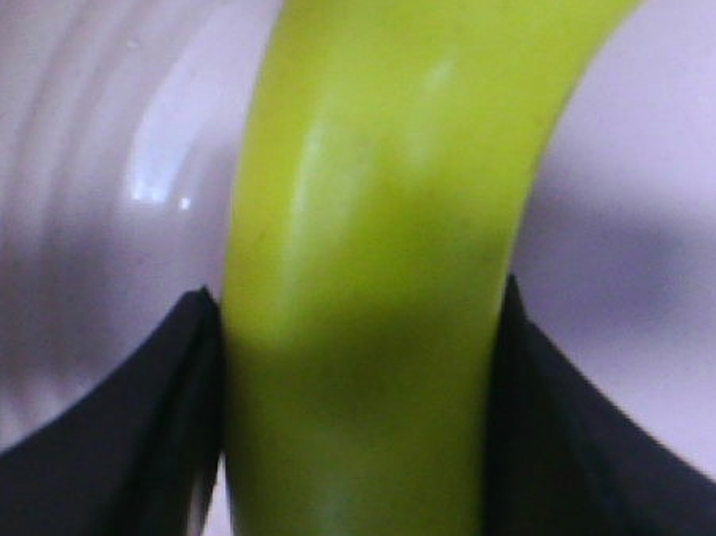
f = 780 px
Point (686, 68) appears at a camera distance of 134 millimeters.
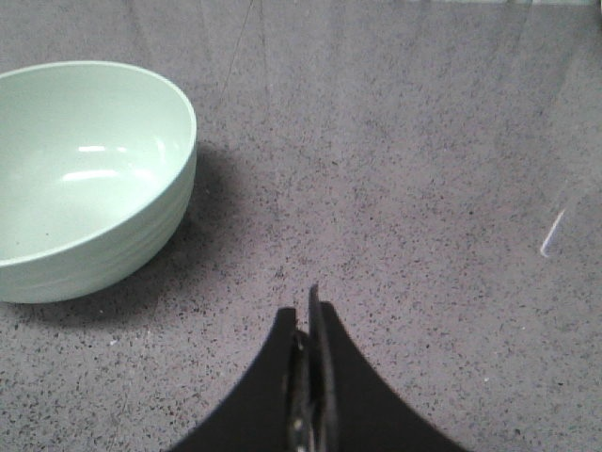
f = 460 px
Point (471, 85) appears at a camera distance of 502 millimeters.
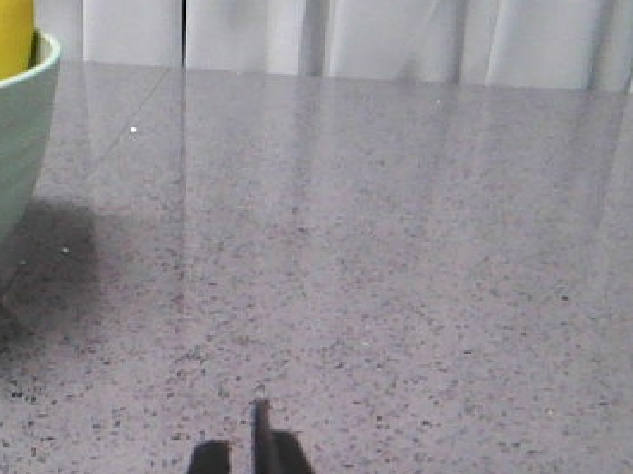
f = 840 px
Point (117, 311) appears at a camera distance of 326 millimeters.
